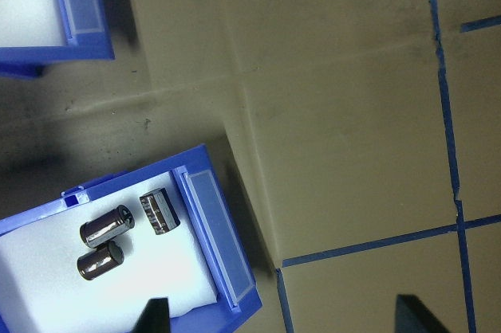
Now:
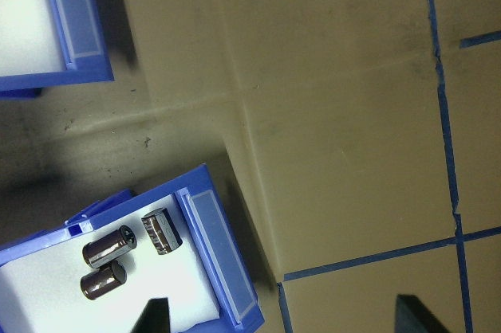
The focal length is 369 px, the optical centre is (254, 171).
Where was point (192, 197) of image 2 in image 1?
[190, 176]
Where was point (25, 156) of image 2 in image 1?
[25, 136]
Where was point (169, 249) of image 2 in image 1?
[166, 229]
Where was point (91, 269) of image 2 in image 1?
[88, 249]
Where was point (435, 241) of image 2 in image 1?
[436, 228]
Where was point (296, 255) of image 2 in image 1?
[295, 241]
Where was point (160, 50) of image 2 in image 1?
[161, 32]
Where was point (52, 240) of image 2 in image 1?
[48, 211]
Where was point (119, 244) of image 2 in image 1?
[116, 223]
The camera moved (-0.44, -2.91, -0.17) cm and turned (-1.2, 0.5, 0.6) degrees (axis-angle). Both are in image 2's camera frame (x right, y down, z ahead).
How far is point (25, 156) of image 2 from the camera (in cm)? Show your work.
Match in image 1: (25, 136)
Lens distortion: small
Without the rotation = (25, 136) rotated by (1.2, -0.5, -0.6) degrees = (20, 130)
Shift in y = 130 − 156 = -26 px
Pixels from centre = 130 − 171 = -41 px
Depth = (focal length × move down − pixels from centre × move ahead) ÷ shift = (369 × (-2.91) − (-41) × (-0.17)) ÷ (-26) = (-1073.79 − 6.97) ÷ (-26) = -1080.76 ÷ (-26) = 41.6 cm
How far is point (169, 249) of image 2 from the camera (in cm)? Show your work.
Match in image 1: (166, 229)
Lens distortion: small
Without the rotation = (166, 229) rotated by (1.2, -0.5, -0.6) degrees = (163, 222)
Shift in y = 222 − 249 = -27 px
Pixels from centre = 222 − 171 = 51 px
Depth = (focal length × move down − pixels from centre × move ahead) ÷ shift = (369 × (-2.91) − 51 × (-0.17)) ÷ (-27) = (-1073.79 − (-8.67)) ÷ (-27) = -1065.12 ÷ (-27) = 39.4 cm
